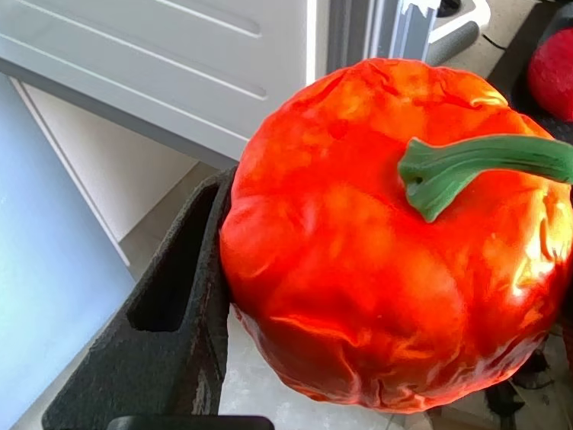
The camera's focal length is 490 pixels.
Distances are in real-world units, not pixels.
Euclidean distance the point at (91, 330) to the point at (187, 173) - 0.449 metres
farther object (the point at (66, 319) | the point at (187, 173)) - The point at (187, 173)
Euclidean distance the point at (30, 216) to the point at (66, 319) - 0.299 metres
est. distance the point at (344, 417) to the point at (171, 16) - 0.987 metres
